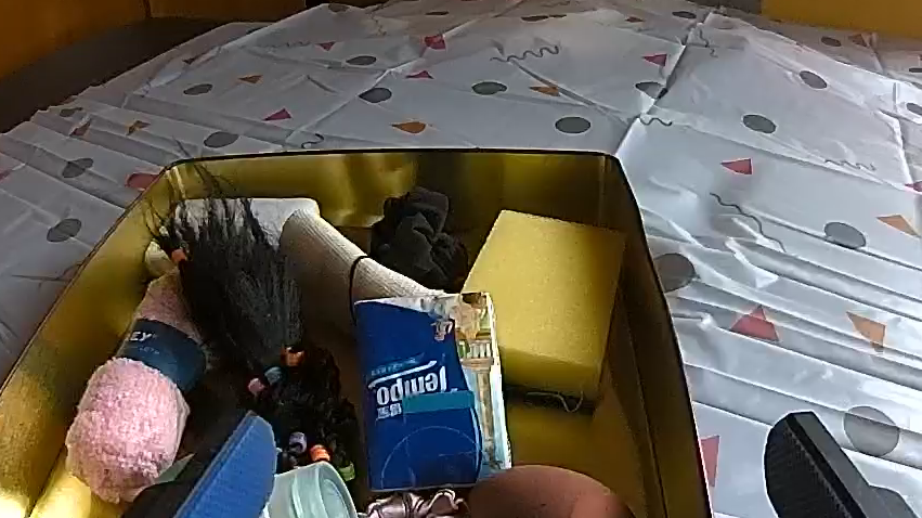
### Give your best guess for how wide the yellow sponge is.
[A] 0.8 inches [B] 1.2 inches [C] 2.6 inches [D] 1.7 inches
C

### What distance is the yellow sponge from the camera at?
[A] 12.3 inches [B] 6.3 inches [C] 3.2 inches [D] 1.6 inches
A

